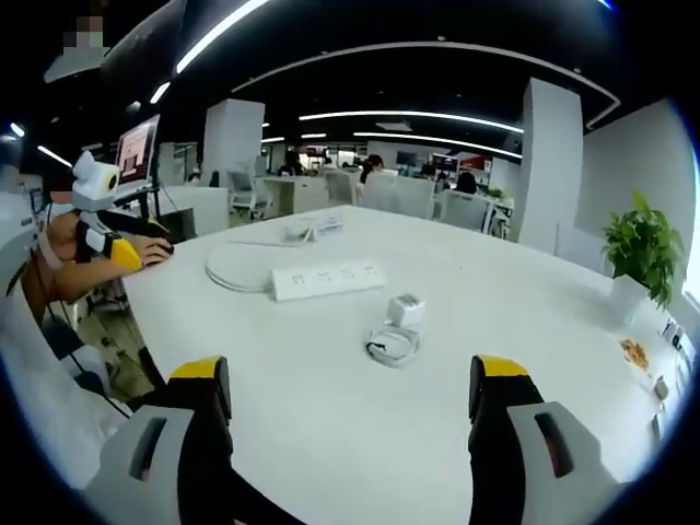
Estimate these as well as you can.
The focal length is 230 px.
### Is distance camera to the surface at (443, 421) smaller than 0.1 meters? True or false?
False.

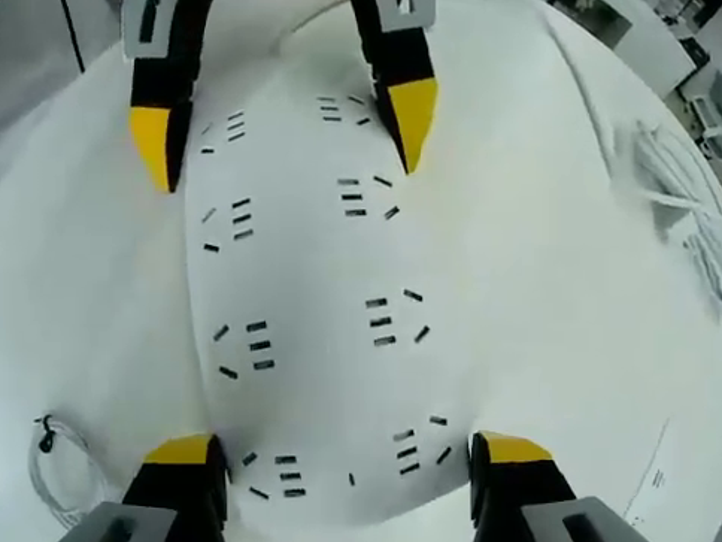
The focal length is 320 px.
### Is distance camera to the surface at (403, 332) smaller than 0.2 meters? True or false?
True.

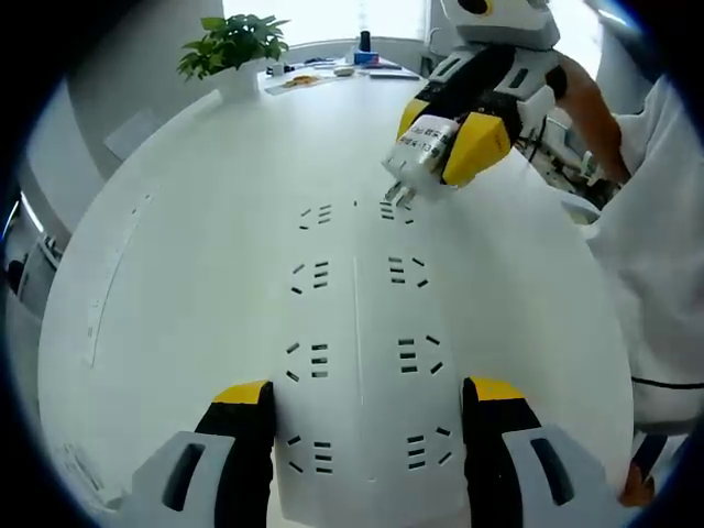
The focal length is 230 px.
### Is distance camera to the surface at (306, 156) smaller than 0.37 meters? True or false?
True.

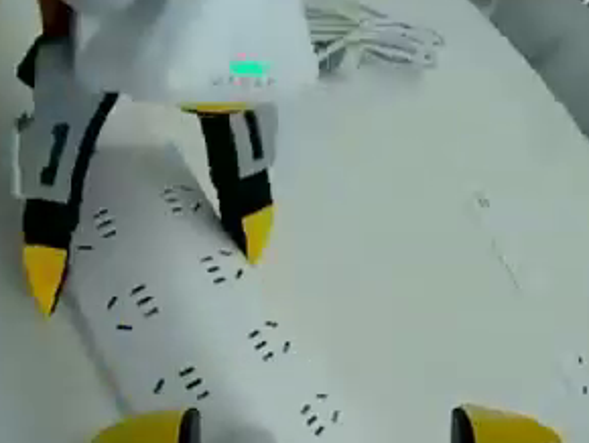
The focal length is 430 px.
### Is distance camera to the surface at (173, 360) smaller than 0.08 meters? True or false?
False.

